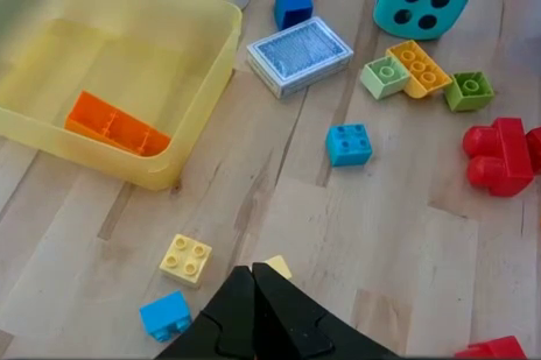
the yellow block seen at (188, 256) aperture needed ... 3.1cm
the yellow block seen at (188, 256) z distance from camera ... 29.5cm
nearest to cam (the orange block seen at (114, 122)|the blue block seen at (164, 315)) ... the blue block
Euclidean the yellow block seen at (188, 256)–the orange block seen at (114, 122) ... 12.8cm
